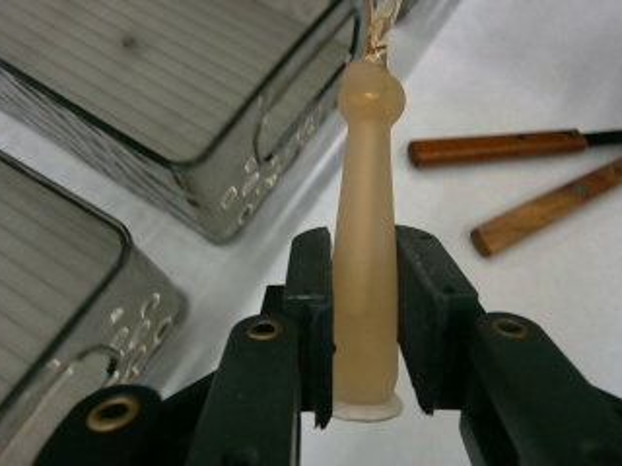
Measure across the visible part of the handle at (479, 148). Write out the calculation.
Real size ~ 9.9 cm
Edge pixels: (409, 154), (585, 141)
Size in the image = sqrt((585 - 409)**2 + (154 - 141)**2) = 176 px
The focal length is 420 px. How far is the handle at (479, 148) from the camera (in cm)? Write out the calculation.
Depth = focal length * real size / size in the image = 420 * 9.9 / 176 = 23.6 cm
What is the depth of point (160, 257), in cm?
20.6
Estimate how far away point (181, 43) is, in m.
0.258
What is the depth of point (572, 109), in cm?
25.3
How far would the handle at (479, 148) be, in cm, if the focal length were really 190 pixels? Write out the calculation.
Depth = focal length * real size / size in the image = 190 * 9.9 / 176 = 10.7 cm
